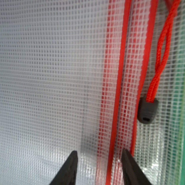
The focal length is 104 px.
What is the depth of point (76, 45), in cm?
9.1
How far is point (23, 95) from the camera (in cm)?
11.1
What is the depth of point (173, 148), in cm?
8.5
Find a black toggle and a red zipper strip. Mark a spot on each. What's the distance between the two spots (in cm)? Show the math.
Black toggle: at (147, 112), depth ≈ 8.4 cm
Red zipper strip: at (116, 96), depth ≈ 8.9 cm
Gap in the image plane ≈ 2.8 cm
Depth gap = 8.9 - 8.4 = 0.5 cm
Straight-line distance = sqrt(gap in the image plane^2 + depth gap^2) = sqrt(2.8^2 + 0.5^2) = 2.8 cm
